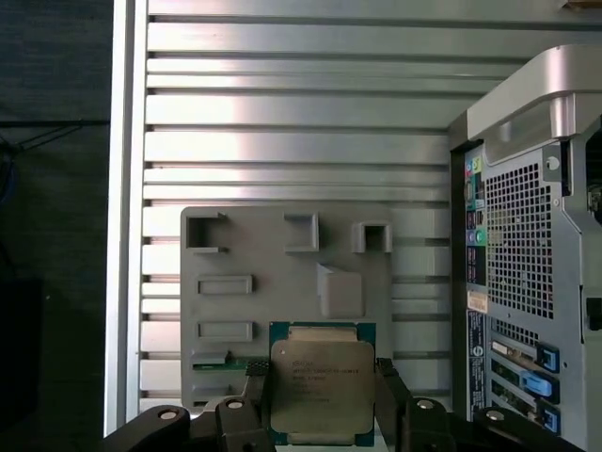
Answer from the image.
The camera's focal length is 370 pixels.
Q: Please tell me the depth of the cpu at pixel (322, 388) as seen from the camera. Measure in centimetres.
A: ~15.2 cm
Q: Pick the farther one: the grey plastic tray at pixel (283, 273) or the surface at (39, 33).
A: The surface at (39, 33)
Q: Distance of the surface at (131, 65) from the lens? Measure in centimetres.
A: ~39.9 cm
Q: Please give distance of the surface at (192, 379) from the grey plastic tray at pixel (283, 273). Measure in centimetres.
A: ~14.1 cm
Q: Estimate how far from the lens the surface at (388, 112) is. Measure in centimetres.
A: ~40.1 cm
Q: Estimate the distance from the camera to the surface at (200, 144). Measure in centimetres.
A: ~39.7 cm
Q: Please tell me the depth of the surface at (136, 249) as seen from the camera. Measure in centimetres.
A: ~39.0 cm
